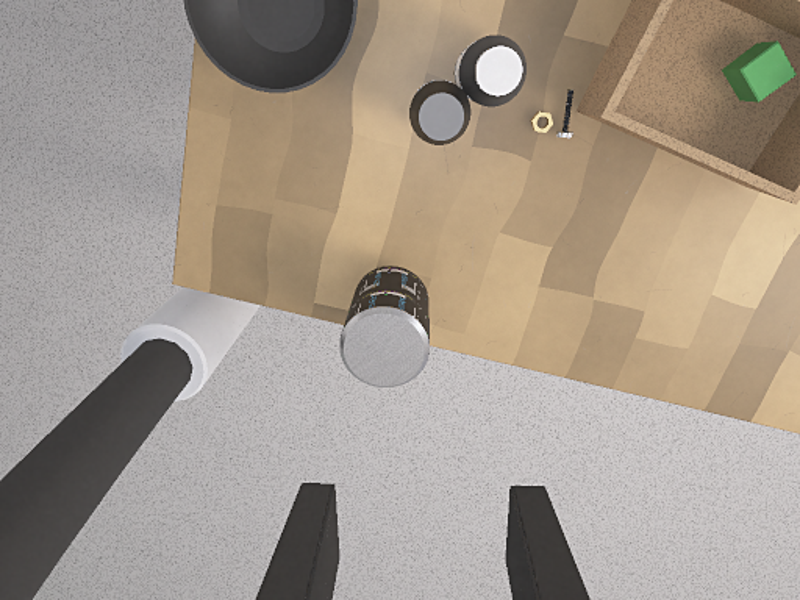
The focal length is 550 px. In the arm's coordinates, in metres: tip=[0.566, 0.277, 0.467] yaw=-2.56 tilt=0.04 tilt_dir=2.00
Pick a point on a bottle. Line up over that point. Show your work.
Bottle: at (439, 113)
Spot straight below the gripper: (424, 179)
Gap right in the picture ≈ 0.010 m
Gap up in the picture ≈ 0.065 m
Picture right, in the arm's axes = (cos(yaw), sin(yaw)) = (cos(-2.56), sin(-2.56)) = (-0.836, -0.549)
Picture up, in the arm's axes = (-sin(yaw), cos(yaw)) = (0.549, -0.836)
Move = gap right × picture right + gap up × picture up = 0.010 × (-0.836, -0.549) + 0.065 × (0.549, -0.836) = (0.027, -0.060) m
Target = tip + move = (0.566, 0.277) + (0.027, -0.060) = (0.593, 0.217) m
Distance to move = √(0.027² + (-0.060)²) = 0.066 m
Lined up before moving (within 0.02 m)? 0.066 ≥ 0.02, so no
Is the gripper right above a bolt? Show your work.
Bolt: at (566, 117)
Spot straight below the gripper: (424, 179)
Gap right in the picture ≈ 0.121 m
Gap up in the picture ≈ 0.053 m
Picture right, in the arm's axes = (cos(yaw), sin(yaw)) = (cos(-2.56), sin(-2.56)) = (-0.836, -0.549)
Picture up, in the arm's axes = (-sin(yaw), cos(yaw)) = (0.549, -0.836)
Move = gap right × picture right + gap up × picture up = 0.121 × (-0.836, -0.549) + 0.053 × (0.549, -0.836) = (-0.072, -0.111) m
Target = tip + move = (0.566, 0.277) + (-0.072, -0.111) = (0.494, 0.166) m
Distance to move = √((-0.072)² + (-0.111)²) = 0.132 m
Lined up (within 0.02 m)? 0.132 ≥ 0.02, so no
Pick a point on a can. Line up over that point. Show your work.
Can: at (386, 328)
Spot straight below the gripper: (424, 179)
Gap right in the picture ≈ -0.030 m
Gap up in the picture ≈ -0.098 m
Picture right, in the arm's axes = (cos(yaw), sin(yaw)) = (cos(-2.56), sin(-2.56)) = (-0.836, -0.549)
Picture up, in the arm's axes = (-sin(yaw), cos(yaw)) = (0.549, -0.836)
Move = gap right × picture right + gap up × picture up = -0.030 × (-0.836, -0.549) + (-0.098) × (0.549, -0.836) = (-0.029, 0.098) m
Target = tip + move = (0.566, 0.277) + (-0.029, 0.098) = (0.537, 0.375) m
Distance to move = √((-0.029)² + 0.098²) = 0.102 m
Lined up before moving (within 0.02 m)? 0.102 ≥ 0.02, so no
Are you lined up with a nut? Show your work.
Nut: at (547, 125)
Spot straight below the gripper: (424, 179)
Gap right in the picture ≈ 0.105 m
Gap up in the picture ≈ 0.047 m
Picture right, in the arm's axes = (cos(yaw), sin(yaw)) = (cos(-2.56), sin(-2.56)) = (-0.836, -0.549)
Picture up, in the arm's axes = (-sin(yaw), cos(yaw)) = (0.549, -0.836)
Move = gap right × picture right + gap up × picture up = 0.105 × (-0.836, -0.549) + 0.047 × (0.549, -0.836) = (-0.062, -0.097) m
Target = tip + move = (0.566, 0.277) + (-0.062, -0.097) = (0.504, 0.180) m
Distance to move = √((-0.062)² + (-0.097)²) = 0.115 m
Lined up (within 0.02 m)? 0.115 ≥ 0.02, so no
